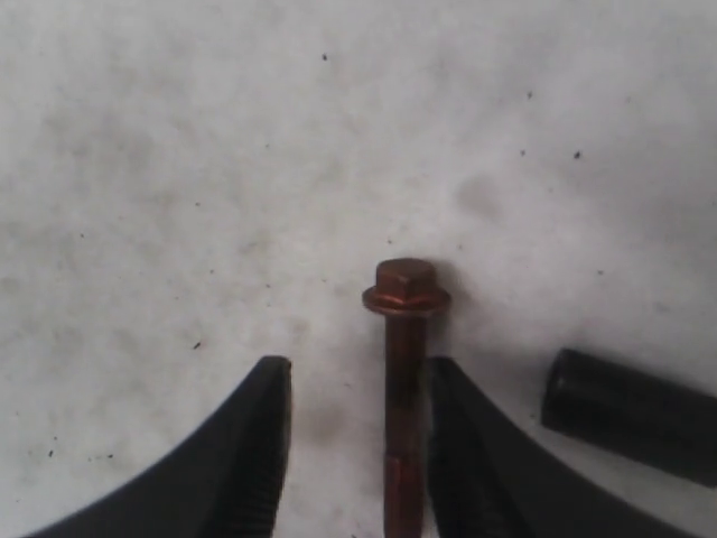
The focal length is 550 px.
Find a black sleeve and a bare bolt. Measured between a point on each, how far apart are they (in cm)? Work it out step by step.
Black sleeve: pixel (627, 418), depth ≈ 11.1 cm
Bare bolt: pixel (403, 382), depth ≈ 12.9 cm
Difference across the image ≈ 4.3 cm
Depth difference = 12.9 − 11.1 = 1.8 cm
Distance = √(difference across the image² + depth difference²) = √(4.3² + 1.8²) = 4.7 cm
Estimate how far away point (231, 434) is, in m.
0.083
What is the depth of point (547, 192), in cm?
12.4
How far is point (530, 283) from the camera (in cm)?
12.7
